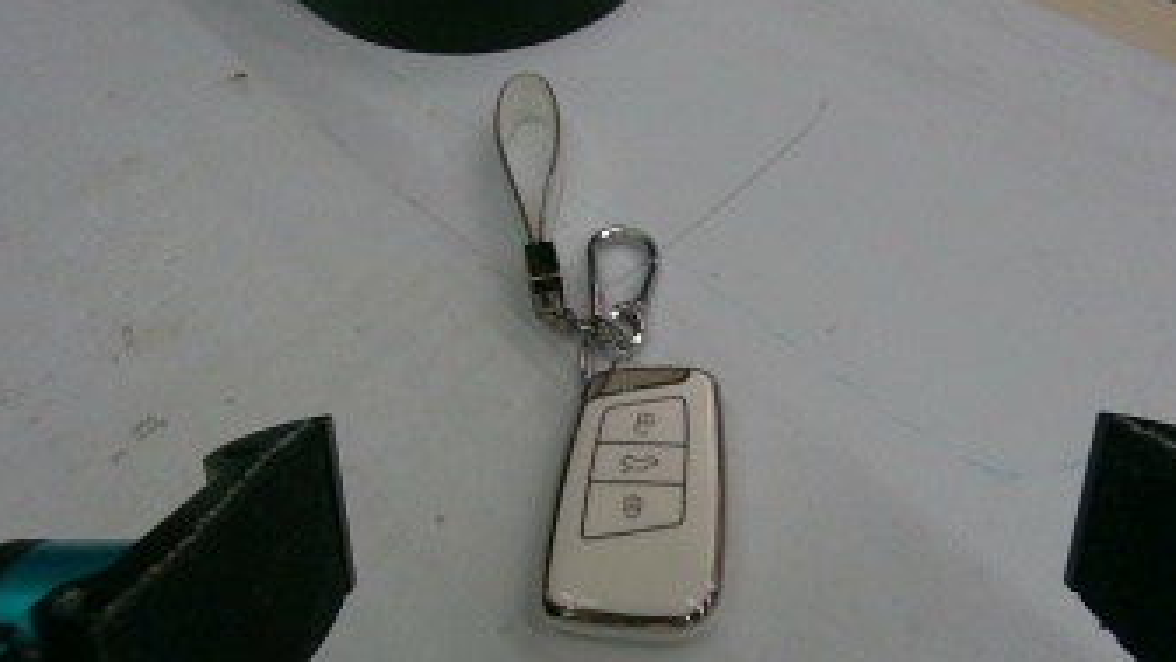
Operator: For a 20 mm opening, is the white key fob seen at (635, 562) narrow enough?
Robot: No
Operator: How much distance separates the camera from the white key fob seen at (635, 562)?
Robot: 0.162 m
